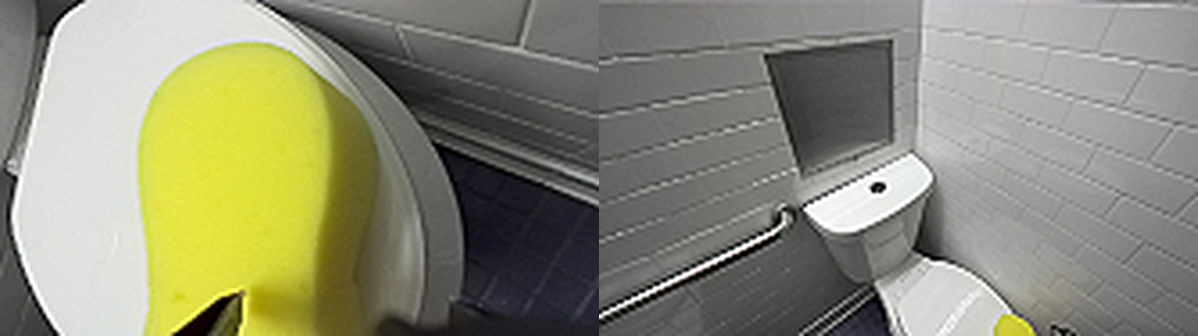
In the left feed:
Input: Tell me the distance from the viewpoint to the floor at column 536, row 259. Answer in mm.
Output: 480 millimetres
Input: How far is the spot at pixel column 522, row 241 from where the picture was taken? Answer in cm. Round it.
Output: 49 centimetres
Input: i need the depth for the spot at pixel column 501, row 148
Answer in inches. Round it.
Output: 17 inches
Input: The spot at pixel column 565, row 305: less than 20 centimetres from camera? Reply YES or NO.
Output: NO
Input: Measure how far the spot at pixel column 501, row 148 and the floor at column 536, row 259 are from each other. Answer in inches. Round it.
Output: 8 inches
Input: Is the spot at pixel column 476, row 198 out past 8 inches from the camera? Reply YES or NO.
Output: YES
